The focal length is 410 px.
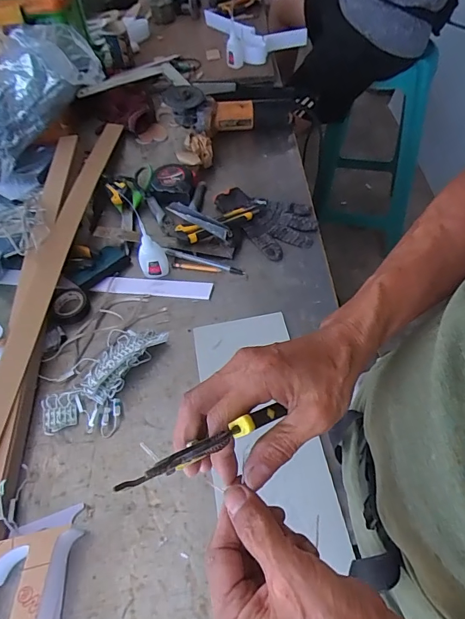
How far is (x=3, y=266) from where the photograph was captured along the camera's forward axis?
2.311 feet

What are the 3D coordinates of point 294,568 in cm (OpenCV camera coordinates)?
(3.3, 13.9, 22.2)

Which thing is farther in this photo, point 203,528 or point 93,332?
point 93,332

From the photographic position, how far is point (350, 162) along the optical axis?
5.756 ft

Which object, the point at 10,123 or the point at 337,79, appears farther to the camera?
the point at 337,79

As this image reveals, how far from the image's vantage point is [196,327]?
0.628 meters

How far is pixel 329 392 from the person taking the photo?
10.84 inches

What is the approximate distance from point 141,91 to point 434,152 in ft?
3.818

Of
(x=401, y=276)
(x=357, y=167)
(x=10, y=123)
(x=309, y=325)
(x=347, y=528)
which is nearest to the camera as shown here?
(x=401, y=276)

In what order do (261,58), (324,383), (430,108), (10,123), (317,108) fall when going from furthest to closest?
(430,108) > (317,108) > (261,58) > (10,123) > (324,383)

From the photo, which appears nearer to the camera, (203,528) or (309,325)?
(203,528)

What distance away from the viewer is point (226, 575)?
0.808ft

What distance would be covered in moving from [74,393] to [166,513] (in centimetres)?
20.4

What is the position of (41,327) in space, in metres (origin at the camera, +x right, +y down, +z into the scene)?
(-0.292, 0.027, 0.629)

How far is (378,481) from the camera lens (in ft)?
1.006

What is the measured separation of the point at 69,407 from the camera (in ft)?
1.835

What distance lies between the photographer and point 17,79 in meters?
0.751

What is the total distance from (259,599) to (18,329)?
52.2cm

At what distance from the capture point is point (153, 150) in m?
0.919

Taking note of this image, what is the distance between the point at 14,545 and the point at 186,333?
32.9 centimetres

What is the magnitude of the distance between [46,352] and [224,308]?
276 millimetres

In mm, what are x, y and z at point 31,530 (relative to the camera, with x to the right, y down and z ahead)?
(-233, 256, 478)

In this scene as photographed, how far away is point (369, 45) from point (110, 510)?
120.0 cm
